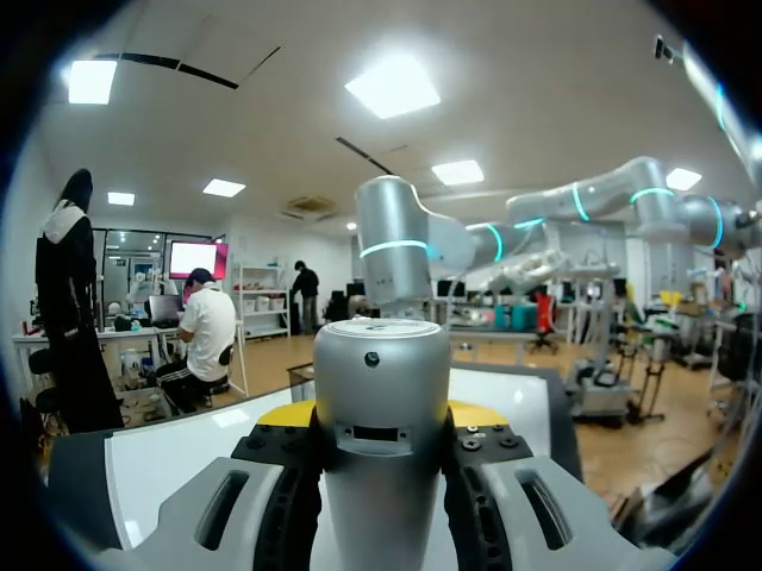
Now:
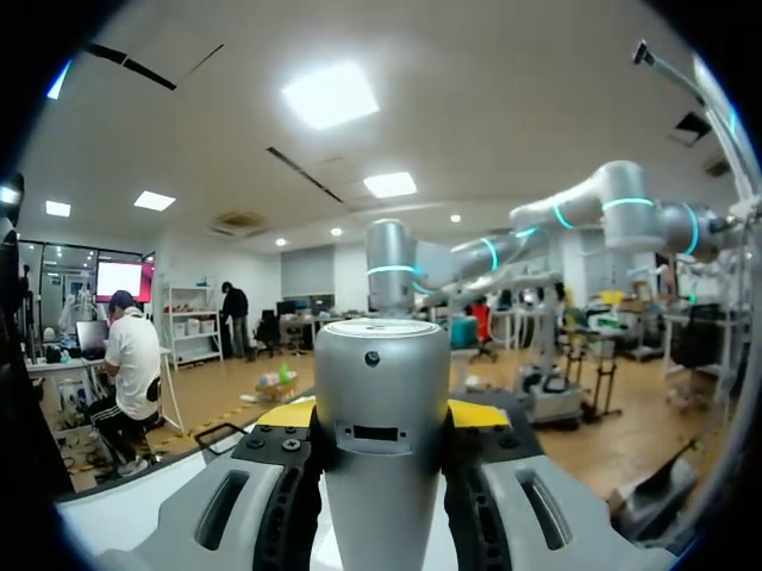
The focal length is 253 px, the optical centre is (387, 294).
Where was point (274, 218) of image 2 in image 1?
[344, 203]
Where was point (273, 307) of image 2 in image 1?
[343, 288]
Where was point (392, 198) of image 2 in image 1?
[460, 185]
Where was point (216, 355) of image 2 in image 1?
[283, 331]
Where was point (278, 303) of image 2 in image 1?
[348, 285]
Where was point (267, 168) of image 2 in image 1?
[335, 156]
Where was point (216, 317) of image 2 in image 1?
[286, 295]
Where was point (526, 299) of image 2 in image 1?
[588, 292]
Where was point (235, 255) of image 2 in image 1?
[305, 237]
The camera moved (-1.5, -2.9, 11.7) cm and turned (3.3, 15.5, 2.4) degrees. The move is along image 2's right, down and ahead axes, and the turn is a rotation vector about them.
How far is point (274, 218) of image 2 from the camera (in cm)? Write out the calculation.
Same point in image 1: (344, 203)
Lens distortion: too large to triangulate
Estimated depth ≈ 396.9 cm
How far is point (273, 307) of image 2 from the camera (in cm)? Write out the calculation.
Same point in image 1: (343, 288)
Lens distortion: too large to triangulate
Estimated depth ≈ 579.7 cm
